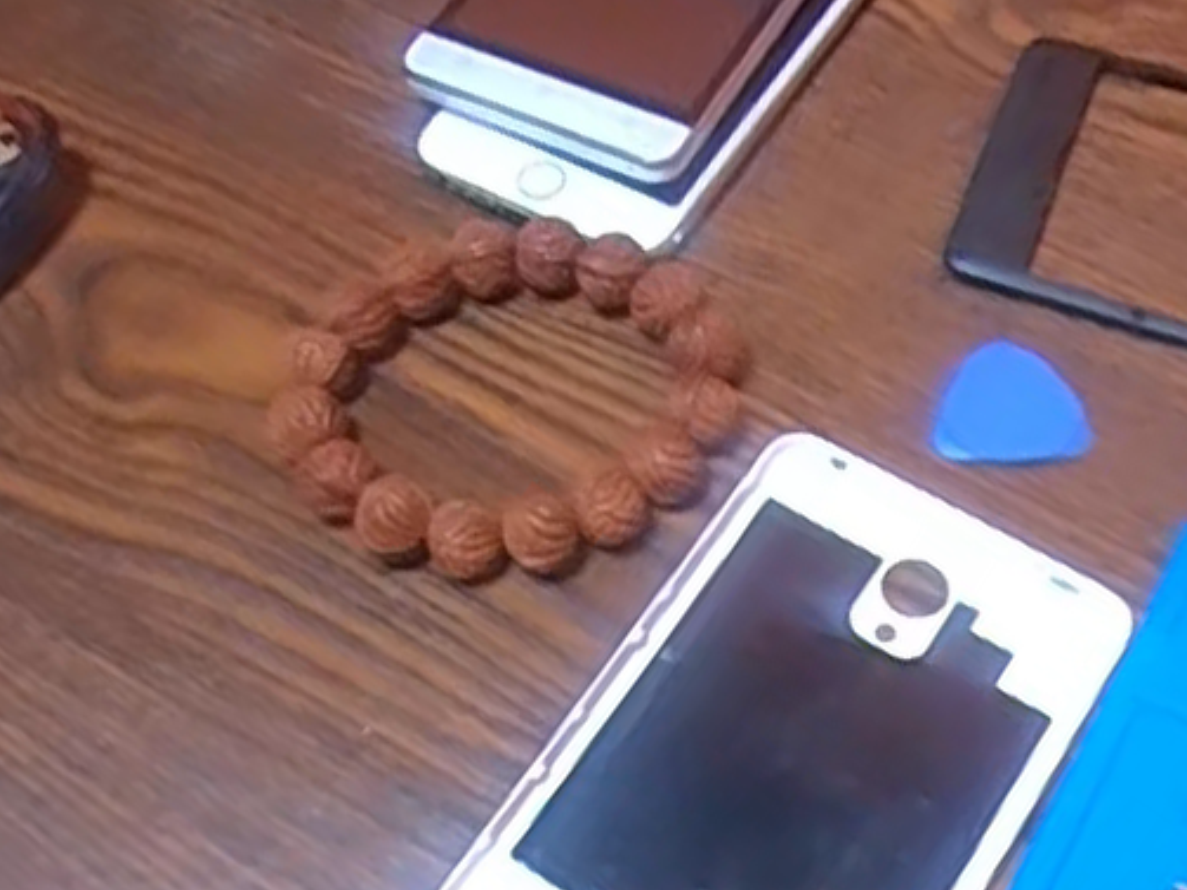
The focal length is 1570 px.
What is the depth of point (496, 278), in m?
0.308
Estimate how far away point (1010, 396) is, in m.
0.314
